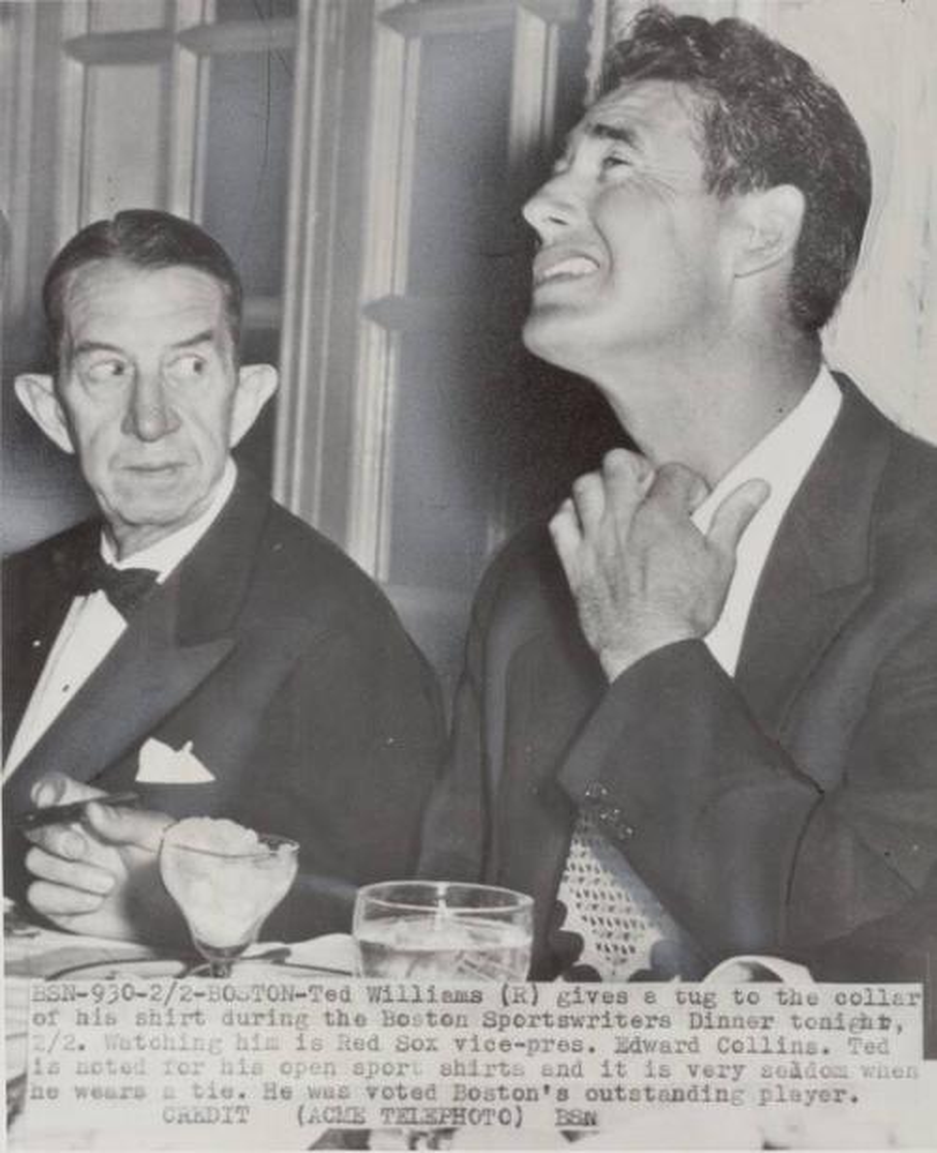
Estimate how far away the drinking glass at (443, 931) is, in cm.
142.5
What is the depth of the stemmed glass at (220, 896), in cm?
142.6
